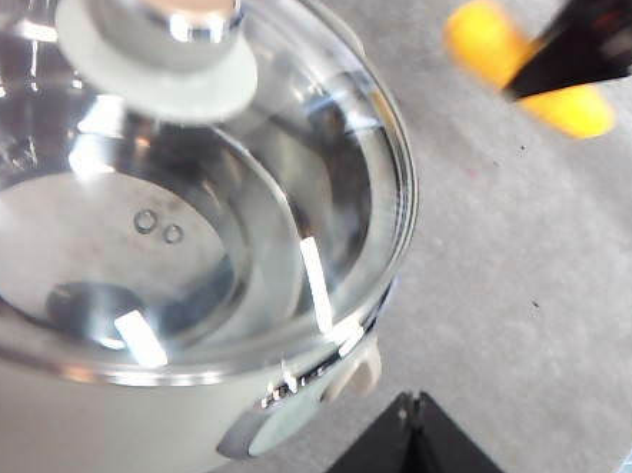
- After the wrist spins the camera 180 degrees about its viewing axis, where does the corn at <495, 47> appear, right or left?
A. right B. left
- B.
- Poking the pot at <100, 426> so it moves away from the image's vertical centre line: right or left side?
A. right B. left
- A.
